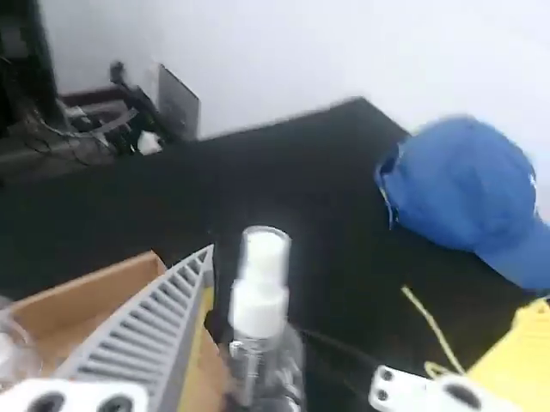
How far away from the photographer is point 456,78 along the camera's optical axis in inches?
23.41

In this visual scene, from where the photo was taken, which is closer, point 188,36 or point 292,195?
point 292,195

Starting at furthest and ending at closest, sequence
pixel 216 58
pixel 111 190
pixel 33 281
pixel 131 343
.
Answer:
pixel 216 58, pixel 111 190, pixel 33 281, pixel 131 343

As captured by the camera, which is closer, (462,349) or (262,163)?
(462,349)

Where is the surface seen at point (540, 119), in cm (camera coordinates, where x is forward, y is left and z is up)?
(52.3, -36.8, 10.9)

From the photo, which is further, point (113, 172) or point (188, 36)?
point (188, 36)

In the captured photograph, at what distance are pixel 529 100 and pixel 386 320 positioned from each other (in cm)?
36.1

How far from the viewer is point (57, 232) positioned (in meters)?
0.459

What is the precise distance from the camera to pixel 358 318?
0.421m

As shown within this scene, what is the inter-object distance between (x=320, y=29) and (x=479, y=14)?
0.316 metres

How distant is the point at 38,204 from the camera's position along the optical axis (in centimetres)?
49.0

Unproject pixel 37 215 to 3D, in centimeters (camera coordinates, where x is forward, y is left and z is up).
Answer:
(47.6, 27.6, -1.7)

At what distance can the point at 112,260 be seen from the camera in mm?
437

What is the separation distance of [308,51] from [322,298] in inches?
22.64

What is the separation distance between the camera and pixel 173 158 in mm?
608

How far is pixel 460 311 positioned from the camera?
17.64 inches

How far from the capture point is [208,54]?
1.139 meters

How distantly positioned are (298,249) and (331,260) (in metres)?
0.042

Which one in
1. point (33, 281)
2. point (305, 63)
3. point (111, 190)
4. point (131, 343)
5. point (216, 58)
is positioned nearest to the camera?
point (131, 343)

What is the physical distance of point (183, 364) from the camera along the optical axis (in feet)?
0.303

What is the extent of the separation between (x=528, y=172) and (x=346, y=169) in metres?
0.271

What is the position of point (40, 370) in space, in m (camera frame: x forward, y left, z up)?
(0.329, 0.189, -0.143)

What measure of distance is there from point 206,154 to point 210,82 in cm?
62.8
